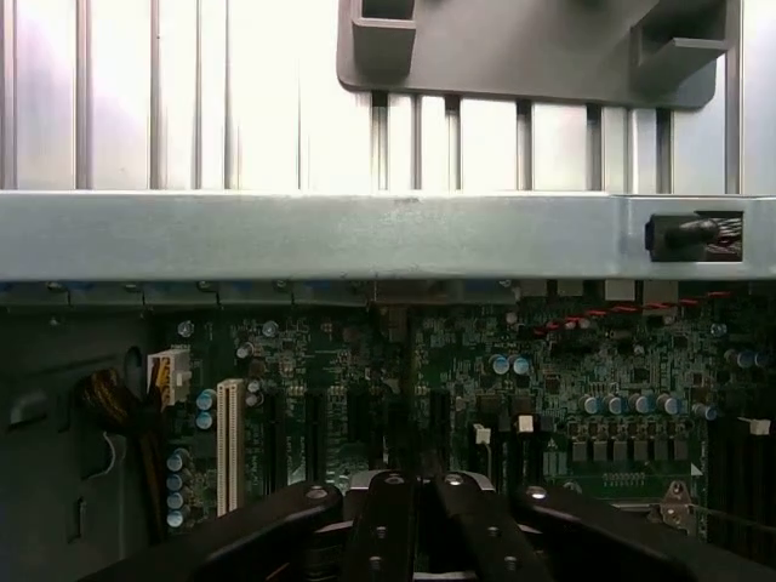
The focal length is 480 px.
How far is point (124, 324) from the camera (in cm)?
21.0
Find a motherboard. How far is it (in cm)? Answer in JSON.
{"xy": [588, 394], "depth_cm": 24.1}
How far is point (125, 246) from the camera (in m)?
0.087
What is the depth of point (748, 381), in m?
0.244
